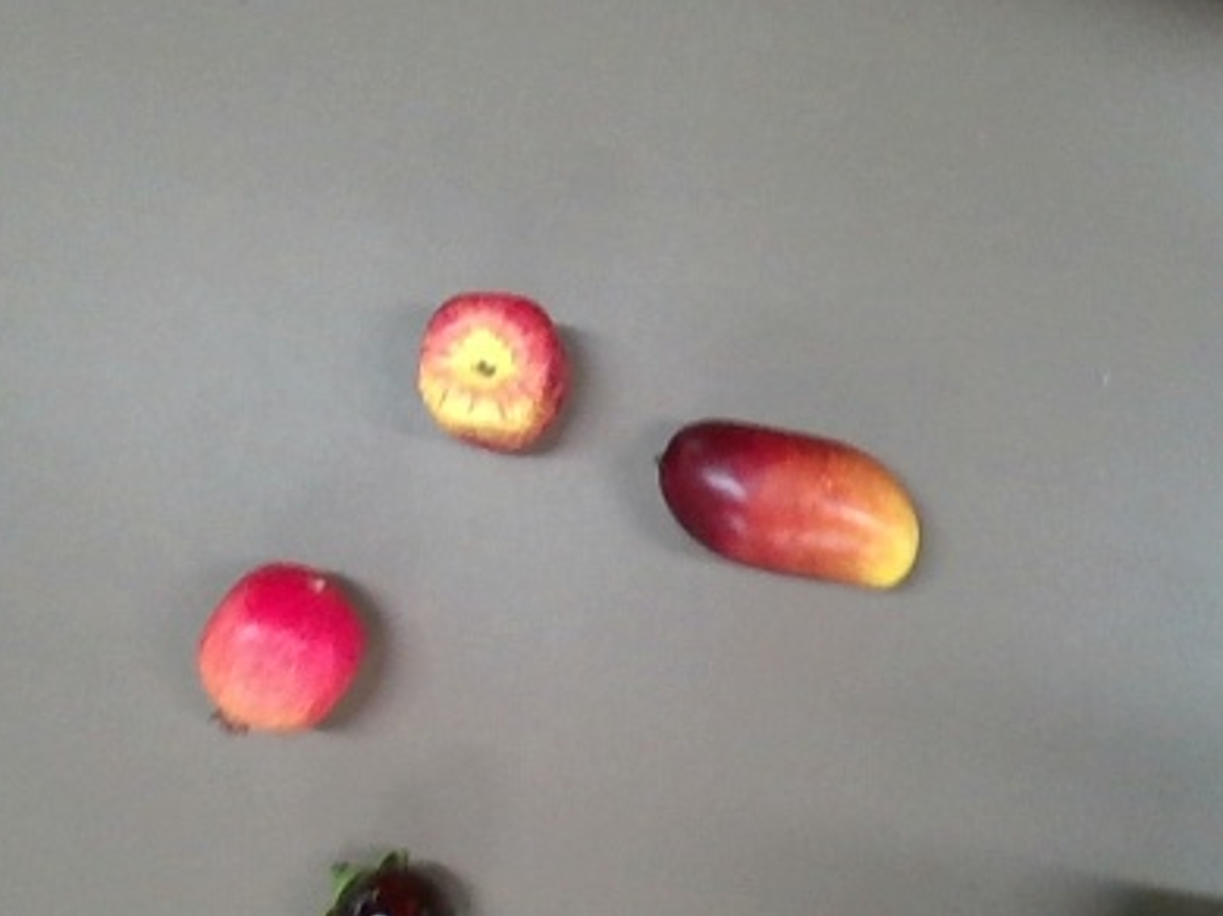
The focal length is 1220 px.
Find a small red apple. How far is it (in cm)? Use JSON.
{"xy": [283, 638], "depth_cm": 55.3}
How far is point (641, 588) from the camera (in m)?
0.597
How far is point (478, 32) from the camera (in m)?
0.595
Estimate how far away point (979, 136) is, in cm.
56.9
